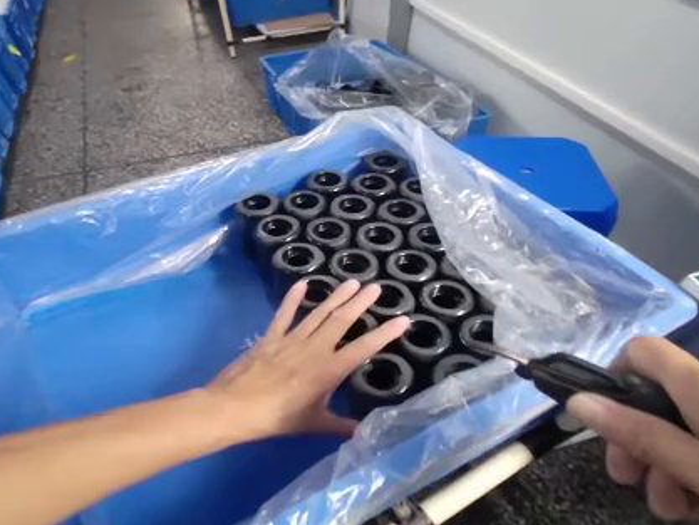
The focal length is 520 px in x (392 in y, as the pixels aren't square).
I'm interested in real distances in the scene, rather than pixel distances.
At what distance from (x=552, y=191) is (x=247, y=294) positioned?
2.512ft

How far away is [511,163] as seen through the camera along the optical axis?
114.1 cm

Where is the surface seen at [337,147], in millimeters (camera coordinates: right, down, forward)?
(-15, -182, 602)

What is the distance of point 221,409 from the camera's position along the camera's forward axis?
393 millimetres

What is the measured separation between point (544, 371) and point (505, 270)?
0.812 ft

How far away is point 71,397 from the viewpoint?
0.518 m

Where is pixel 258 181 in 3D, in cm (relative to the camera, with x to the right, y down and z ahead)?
(-10.3, -12.0, 56.8)

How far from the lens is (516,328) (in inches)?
17.86

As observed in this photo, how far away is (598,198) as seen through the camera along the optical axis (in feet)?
3.512

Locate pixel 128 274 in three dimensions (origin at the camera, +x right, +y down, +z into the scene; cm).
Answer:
(-25.9, 1.8, 60.0)

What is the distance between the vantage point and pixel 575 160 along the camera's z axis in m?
1.127

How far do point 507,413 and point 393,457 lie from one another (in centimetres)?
8.8

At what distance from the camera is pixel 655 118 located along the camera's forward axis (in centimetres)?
117.4

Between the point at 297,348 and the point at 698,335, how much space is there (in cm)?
34.6

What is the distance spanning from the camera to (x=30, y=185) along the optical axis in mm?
1780

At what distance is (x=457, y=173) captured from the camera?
564 mm

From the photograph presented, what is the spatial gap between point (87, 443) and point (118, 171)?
178.8cm
